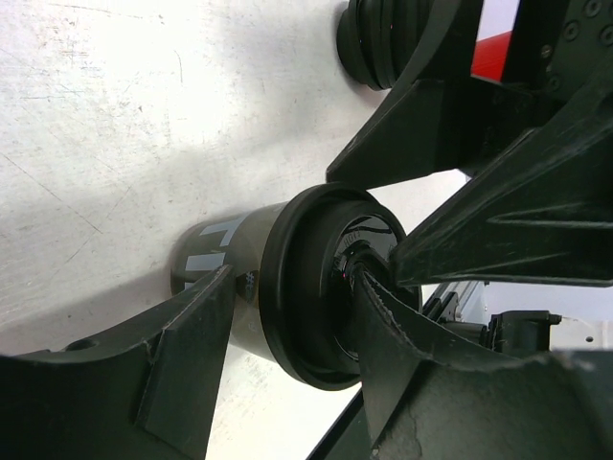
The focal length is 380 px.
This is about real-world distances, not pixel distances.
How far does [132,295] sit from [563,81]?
21.1 cm

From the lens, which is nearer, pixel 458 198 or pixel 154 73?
pixel 458 198

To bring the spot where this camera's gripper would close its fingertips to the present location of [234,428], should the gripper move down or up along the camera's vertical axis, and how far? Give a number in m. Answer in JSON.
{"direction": "down", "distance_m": 0.106}

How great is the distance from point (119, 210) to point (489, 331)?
1.500 feet

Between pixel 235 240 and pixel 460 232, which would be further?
pixel 235 240

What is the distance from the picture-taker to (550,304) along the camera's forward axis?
723 mm

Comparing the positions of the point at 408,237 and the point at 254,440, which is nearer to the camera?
the point at 408,237

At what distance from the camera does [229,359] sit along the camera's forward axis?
23.4 centimetres

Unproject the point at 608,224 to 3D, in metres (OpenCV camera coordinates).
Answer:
(0.100, -0.003, 0.122)

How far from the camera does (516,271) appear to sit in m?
0.133

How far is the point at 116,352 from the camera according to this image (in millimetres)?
68

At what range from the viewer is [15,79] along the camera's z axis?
0.150 metres

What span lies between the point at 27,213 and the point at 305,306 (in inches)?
4.72

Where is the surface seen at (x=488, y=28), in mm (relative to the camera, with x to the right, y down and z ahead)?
(313, -352, 636)

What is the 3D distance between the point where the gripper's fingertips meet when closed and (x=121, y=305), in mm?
92

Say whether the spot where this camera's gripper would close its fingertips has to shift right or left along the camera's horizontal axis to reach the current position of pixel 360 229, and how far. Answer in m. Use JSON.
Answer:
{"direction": "right", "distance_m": 0.028}

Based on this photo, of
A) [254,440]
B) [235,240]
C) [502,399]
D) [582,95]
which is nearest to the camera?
[502,399]

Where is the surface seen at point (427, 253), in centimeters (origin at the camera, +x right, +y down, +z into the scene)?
(4.1, 0.6, 12.4)

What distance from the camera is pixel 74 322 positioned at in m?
0.165

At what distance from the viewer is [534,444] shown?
1.42 inches

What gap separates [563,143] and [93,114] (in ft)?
0.616

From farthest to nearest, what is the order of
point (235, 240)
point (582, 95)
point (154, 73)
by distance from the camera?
point (154, 73) > point (235, 240) > point (582, 95)

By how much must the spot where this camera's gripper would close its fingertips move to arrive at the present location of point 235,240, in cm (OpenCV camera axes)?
(-2.5, -1.5, 1.5)

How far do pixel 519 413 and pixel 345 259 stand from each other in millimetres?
108

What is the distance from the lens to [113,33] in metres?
0.181

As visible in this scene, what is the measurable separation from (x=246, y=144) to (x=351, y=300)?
0.479ft

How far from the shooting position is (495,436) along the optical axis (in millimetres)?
43
